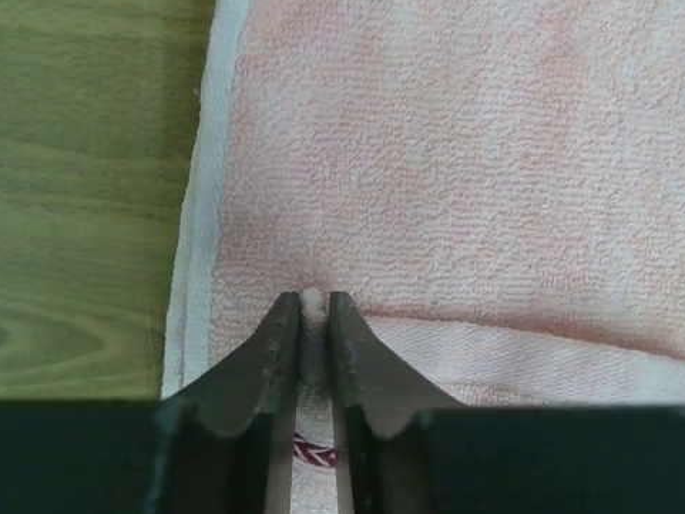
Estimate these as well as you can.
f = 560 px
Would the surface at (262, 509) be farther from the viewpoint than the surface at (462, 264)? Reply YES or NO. NO
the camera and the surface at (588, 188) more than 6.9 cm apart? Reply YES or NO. YES
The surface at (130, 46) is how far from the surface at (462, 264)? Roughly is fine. Straight line: 11 cm.
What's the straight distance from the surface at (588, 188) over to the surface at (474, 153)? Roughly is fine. I get 4 cm.
